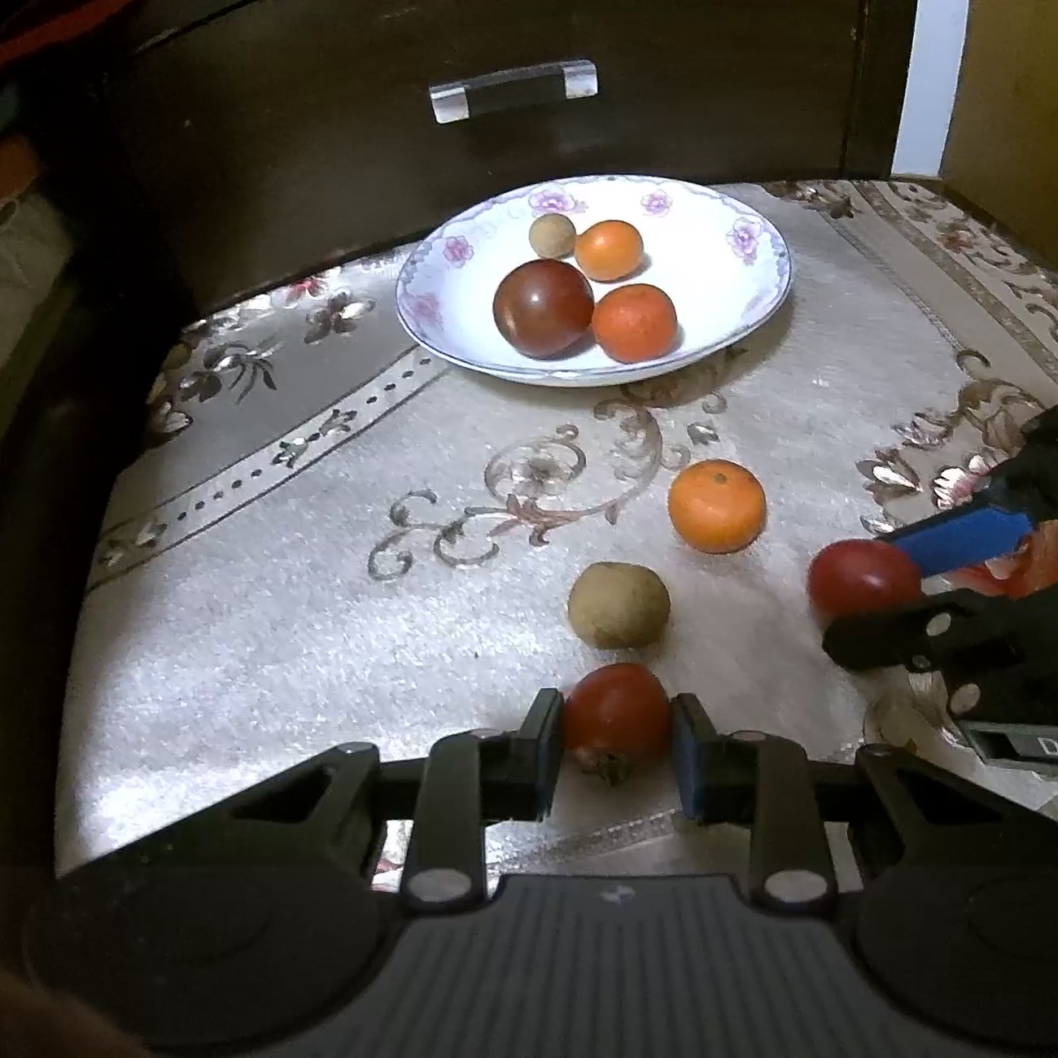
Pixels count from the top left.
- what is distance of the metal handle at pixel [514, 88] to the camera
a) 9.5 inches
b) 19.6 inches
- a)
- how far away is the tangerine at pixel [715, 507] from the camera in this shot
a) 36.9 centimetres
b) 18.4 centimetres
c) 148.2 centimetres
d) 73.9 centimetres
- b)
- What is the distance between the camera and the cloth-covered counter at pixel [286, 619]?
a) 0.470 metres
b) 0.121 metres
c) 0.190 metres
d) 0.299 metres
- c)
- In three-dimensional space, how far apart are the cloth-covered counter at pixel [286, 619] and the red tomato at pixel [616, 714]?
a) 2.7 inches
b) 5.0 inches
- b)
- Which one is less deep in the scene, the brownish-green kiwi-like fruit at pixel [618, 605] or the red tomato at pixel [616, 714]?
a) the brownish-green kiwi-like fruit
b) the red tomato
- b)
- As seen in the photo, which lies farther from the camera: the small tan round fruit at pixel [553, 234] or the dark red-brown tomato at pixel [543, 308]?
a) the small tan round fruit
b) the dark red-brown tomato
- a)
